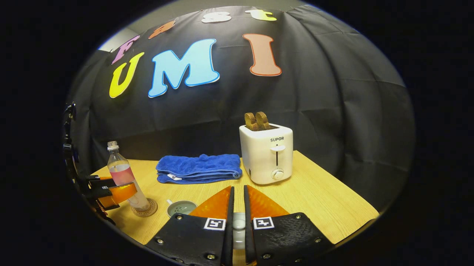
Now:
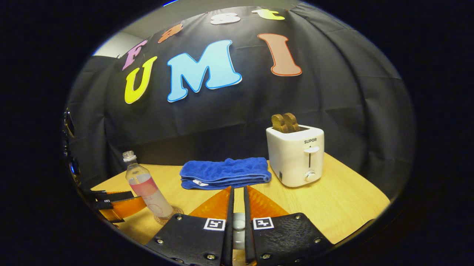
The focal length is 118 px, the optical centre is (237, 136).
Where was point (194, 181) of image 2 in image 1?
[168, 175]
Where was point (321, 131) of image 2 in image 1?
[290, 130]
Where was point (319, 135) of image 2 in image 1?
[286, 134]
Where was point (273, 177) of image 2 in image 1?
[244, 173]
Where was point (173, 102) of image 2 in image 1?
[153, 97]
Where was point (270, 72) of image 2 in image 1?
[249, 72]
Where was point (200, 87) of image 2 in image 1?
[179, 83]
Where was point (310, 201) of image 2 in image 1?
[278, 199]
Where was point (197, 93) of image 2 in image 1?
[176, 89]
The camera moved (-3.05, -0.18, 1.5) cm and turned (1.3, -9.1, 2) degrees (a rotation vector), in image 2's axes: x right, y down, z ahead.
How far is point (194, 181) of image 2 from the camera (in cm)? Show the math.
Match in image 1: (168, 175)
Lens distortion: too large to triangulate
Depth by eye ≈ 34.9 cm
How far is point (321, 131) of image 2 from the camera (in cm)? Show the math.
Match in image 1: (290, 130)
Lens distortion: too large to triangulate
Depth by eye ≈ 23.6 cm
